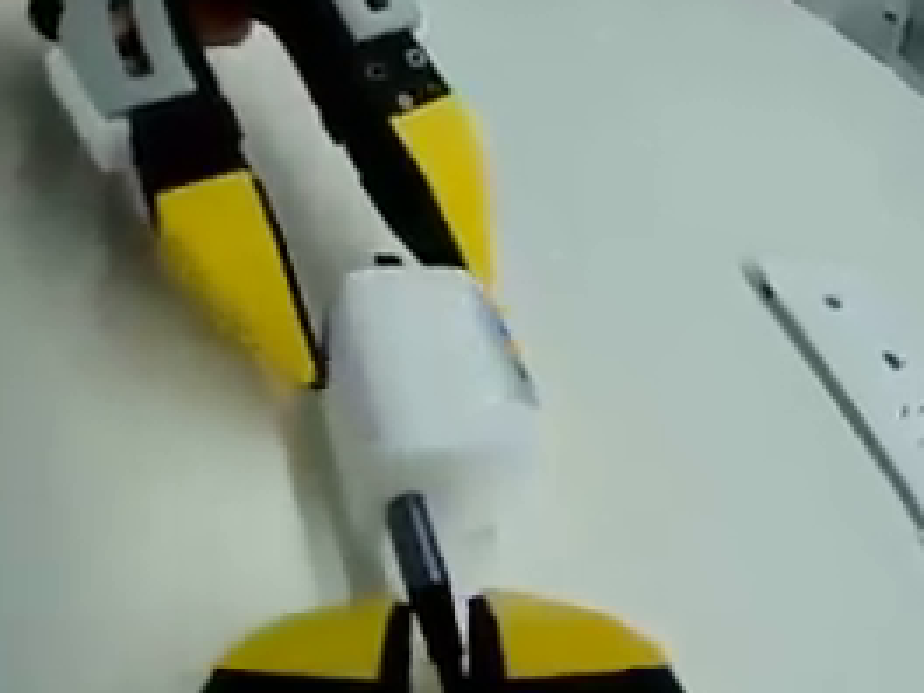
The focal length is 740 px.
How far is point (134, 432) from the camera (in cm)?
15.0
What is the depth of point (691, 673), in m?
0.138
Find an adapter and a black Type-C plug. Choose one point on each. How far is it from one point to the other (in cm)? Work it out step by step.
Adapter: at (428, 390), depth ≈ 13.7 cm
Black Type-C plug: at (418, 551), depth ≈ 12.8 cm
Difference across the image ≈ 2.9 cm
Depth difference = 13.7 − 12.8 = 0.9 cm
Distance = √(difference across the image² + depth difference²) = √(2.9² + 0.9²) = 3.0 cm
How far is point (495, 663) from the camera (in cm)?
8.8
